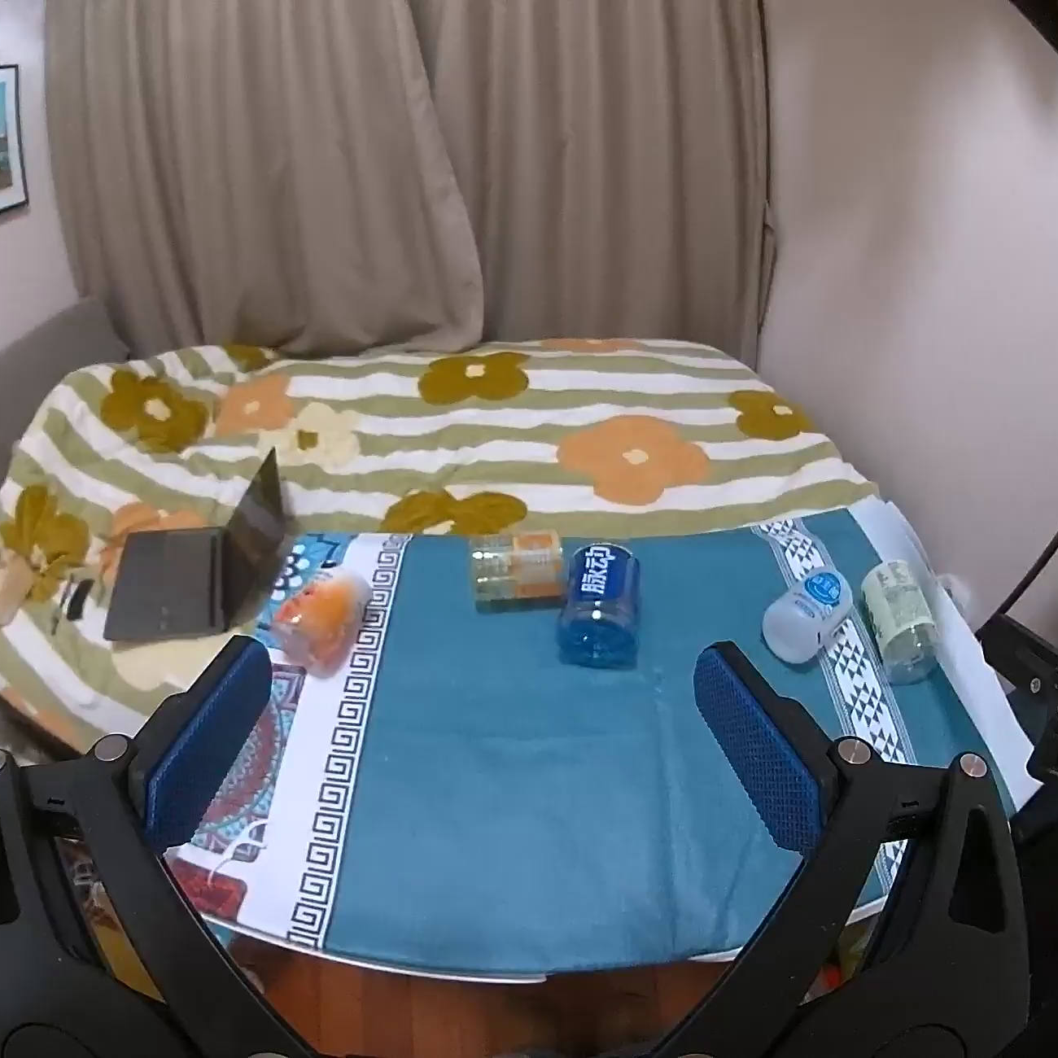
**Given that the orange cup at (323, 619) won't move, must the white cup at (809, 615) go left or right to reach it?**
left

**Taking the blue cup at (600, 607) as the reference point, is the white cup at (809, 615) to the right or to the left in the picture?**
right

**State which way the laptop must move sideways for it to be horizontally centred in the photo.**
right

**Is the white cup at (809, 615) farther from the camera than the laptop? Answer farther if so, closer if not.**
closer

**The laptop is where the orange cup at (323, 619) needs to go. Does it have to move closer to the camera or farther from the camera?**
farther

